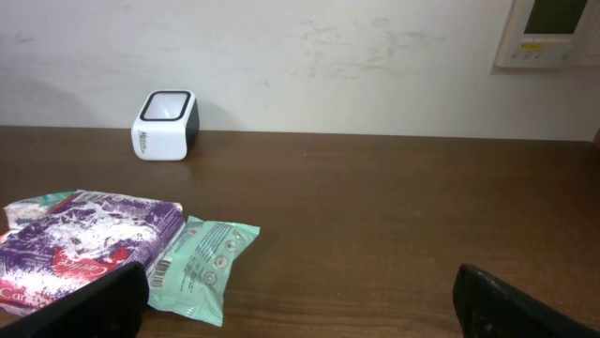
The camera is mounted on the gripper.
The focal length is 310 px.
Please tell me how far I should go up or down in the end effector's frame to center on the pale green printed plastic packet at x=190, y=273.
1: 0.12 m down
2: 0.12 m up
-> 1
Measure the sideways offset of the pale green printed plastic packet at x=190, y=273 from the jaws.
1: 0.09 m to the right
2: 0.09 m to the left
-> 2
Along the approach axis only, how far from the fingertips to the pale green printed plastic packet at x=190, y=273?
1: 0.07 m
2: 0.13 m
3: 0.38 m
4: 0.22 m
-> 2
